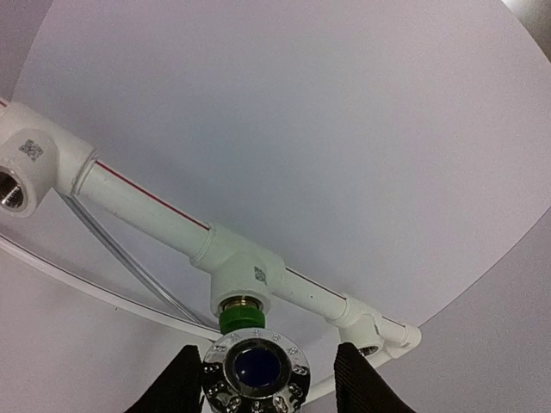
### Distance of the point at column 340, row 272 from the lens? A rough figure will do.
21 inches

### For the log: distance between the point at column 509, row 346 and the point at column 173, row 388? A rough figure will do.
20 inches

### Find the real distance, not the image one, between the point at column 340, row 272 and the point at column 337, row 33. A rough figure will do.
17 inches

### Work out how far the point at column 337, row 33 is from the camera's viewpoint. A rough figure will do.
17 inches

